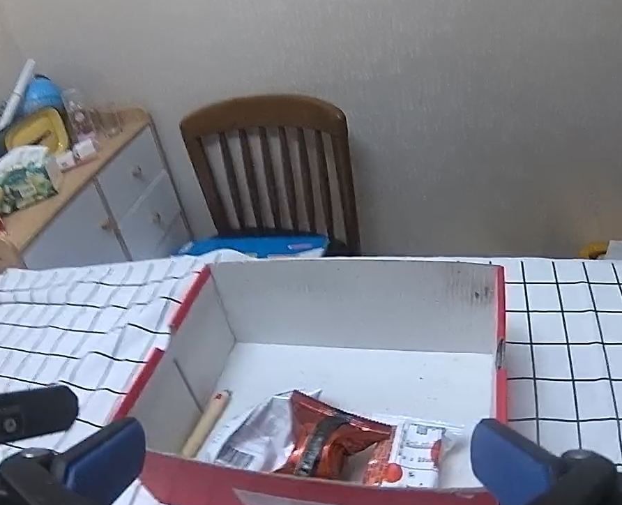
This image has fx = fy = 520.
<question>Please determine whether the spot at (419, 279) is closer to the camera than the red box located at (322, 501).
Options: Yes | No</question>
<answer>No</answer>
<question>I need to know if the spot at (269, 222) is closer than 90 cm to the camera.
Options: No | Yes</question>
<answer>No</answer>
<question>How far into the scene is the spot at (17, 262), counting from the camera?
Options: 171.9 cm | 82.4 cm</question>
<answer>82.4 cm</answer>
